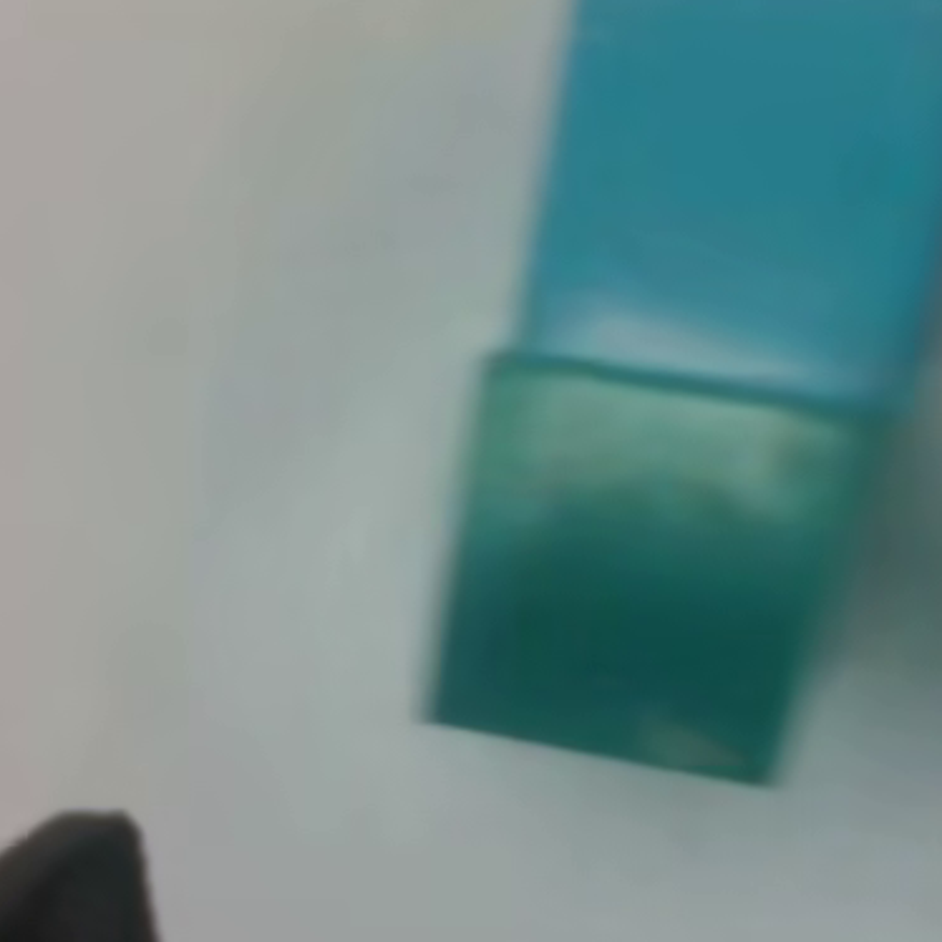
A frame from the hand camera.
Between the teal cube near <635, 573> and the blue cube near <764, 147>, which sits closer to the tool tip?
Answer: The teal cube
